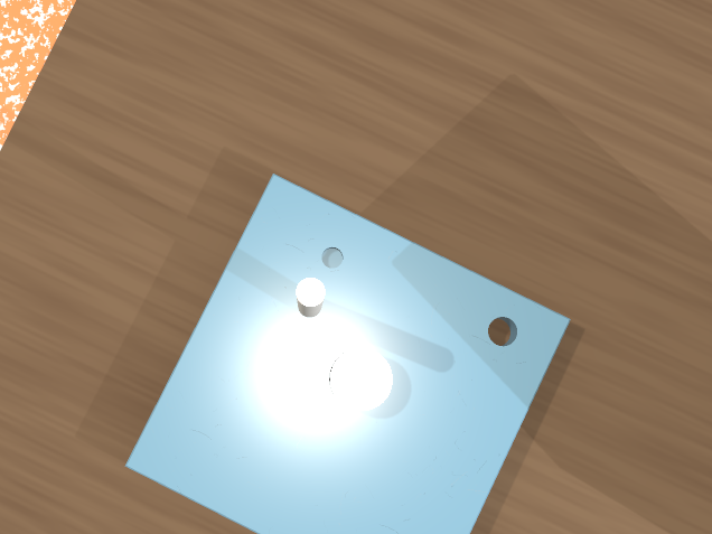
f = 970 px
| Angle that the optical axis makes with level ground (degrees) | 84 |
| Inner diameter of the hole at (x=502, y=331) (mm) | 10 |
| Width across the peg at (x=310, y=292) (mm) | 8 |
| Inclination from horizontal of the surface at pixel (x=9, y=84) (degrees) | 0 |
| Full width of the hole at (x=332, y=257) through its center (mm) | 7 |
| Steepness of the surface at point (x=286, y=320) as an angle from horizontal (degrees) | 0 |
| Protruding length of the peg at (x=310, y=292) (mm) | 60 |
